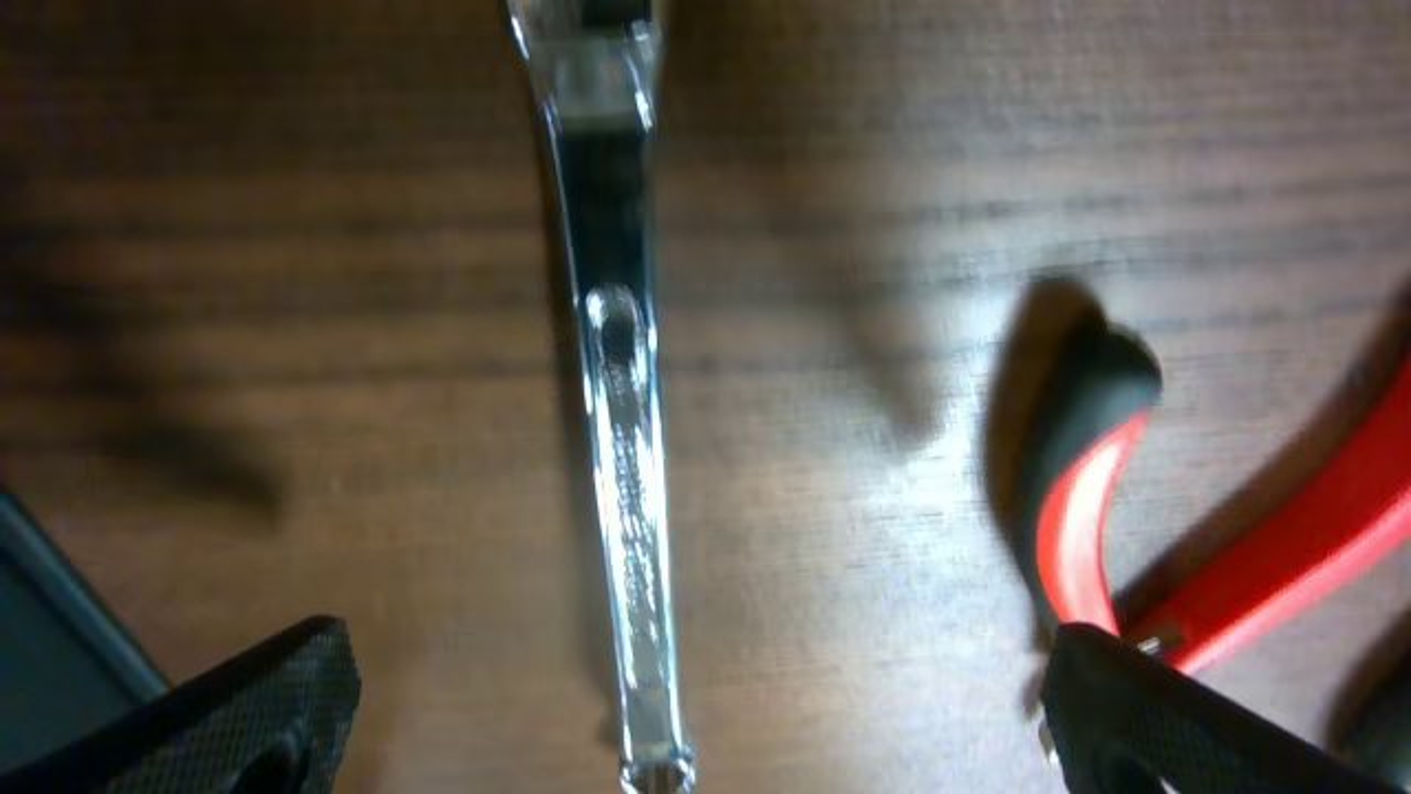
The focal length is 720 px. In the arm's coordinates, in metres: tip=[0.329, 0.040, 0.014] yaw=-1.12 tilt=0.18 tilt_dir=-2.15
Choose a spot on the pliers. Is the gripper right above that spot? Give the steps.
Pliers: at (1072, 521)
Going straight down, the gripper lands at: (685, 530)
Error right in the image: about 0.056 m
Error up in the image: about 0.010 m
Image right, in the arm's axes = (cos(yaw), sin(yaw)) = (cos(-1.12), sin(-1.12)) = (0.436, -0.900)
Image up, in the arm's axes = (-sin(yaw), cos(yaw)) = (0.900, 0.436)
Move = error right * image right + error up * image up = 0.056 * (0.436, -0.900) + 0.010 * (0.900, 0.436) = (0.033, -0.046) m
New position = tip + move = (0.329, 0.040) + (0.033, -0.046) = (0.362, -0.006) m
Distance to move = sqrt(0.033^2 + (-0.046)^2) = 0.057 m
Lined up (within 0.02 m)? 0.057 >= 0.02, so no
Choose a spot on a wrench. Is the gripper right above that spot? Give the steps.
Wrench: at (618, 442)
Going straight down, the gripper lands at: (685, 530)
Error right in the image: about -0.009 m
Error up in the image: about 0.022 m
Image right, in the arm's axes = (cos(yaw), sin(yaw)) = (cos(-1.12), sin(-1.12)) = (0.436, -0.900)
Image up, in the arm's axes = (-sin(yaw), cos(yaw)) = (0.900, 0.436)
Move = error right * image right + error up * image up = -0.009 * (0.436, -0.900) + 0.022 * (0.900, 0.436) = (0.016, 0.018) m
New position = tip + move = (0.329, 0.040) + (0.016, 0.018) = (0.345, 0.058) m
Distance to move = sqrt(0.016^2 + 0.018^2) = 0.024 m
Lined up (within 0.02 m)? 0.024 >= 0.02, so no
